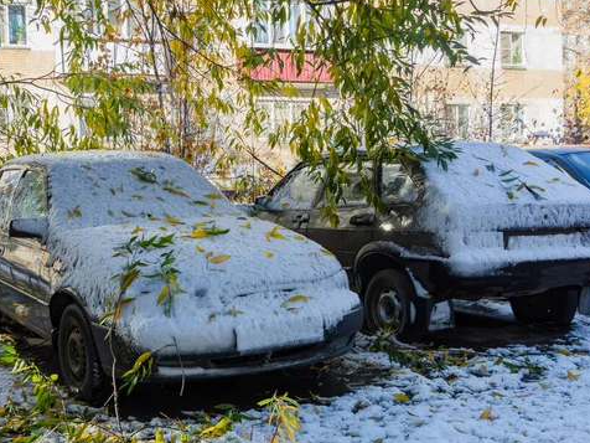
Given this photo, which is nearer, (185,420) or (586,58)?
(185,420)

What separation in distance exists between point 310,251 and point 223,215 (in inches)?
43.8

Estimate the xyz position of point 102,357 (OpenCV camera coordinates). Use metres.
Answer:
(-1.16, 0.82, 4.56)

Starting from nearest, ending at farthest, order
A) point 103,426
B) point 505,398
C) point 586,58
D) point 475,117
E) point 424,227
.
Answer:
1. point 103,426
2. point 505,398
3. point 424,227
4. point 475,117
5. point 586,58

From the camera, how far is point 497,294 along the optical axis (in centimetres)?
616

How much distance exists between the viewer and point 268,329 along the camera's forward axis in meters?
4.53

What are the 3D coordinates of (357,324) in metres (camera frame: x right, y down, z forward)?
(0.42, 0.69, 5.12)

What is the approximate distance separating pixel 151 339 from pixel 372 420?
137 centimetres

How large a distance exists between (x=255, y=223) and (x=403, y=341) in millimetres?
1661

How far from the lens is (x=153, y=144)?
1204cm

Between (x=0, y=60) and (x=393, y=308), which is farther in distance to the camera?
(x=0, y=60)

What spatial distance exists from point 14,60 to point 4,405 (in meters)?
21.9

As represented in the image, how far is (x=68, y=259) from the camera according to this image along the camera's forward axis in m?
5.01

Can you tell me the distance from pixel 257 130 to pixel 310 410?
12.3ft

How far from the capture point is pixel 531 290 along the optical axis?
6.25 metres

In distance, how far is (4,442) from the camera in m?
4.11

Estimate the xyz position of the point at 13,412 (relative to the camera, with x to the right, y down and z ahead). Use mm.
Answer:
(-1669, 1130, 4463)

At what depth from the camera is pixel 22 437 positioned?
4.16m

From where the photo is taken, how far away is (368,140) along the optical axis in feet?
18.0

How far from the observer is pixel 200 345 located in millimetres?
4384

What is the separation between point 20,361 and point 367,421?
6.49 feet

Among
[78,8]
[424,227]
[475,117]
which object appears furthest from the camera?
[475,117]

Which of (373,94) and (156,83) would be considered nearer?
(373,94)
